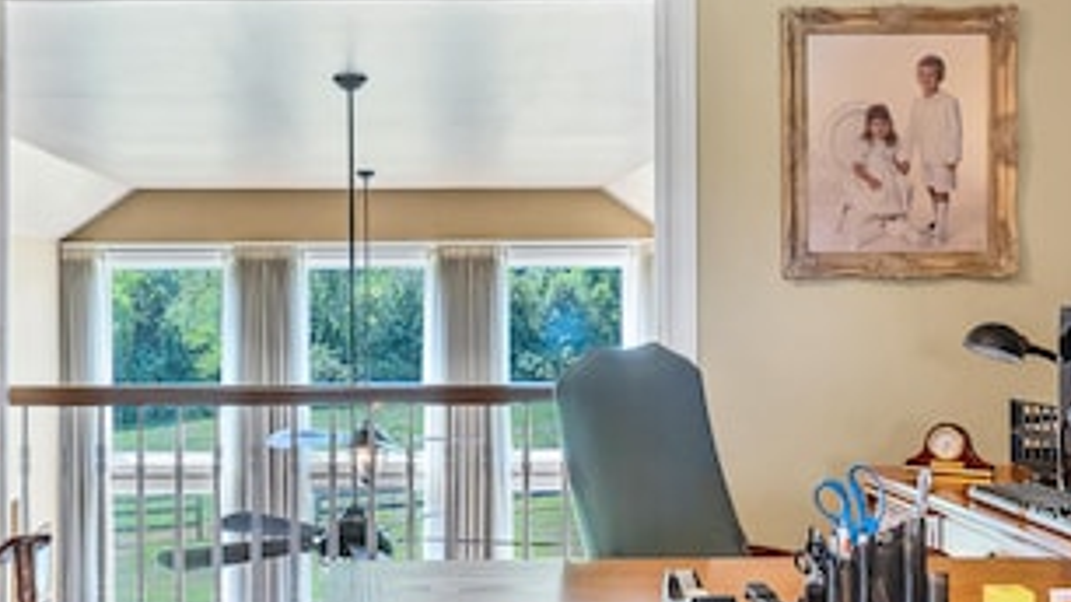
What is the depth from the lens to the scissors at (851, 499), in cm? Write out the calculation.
Edges: (853, 464), (853, 543)
Real size across the line of sight: about 9.2 cm
Size in the image = 543 - 464 = 79 px
Focal length: about 1360 px
Distance from the camera = focal length * real size / size in the image = 1360 * 9.2 / 79 = 158.4 cm
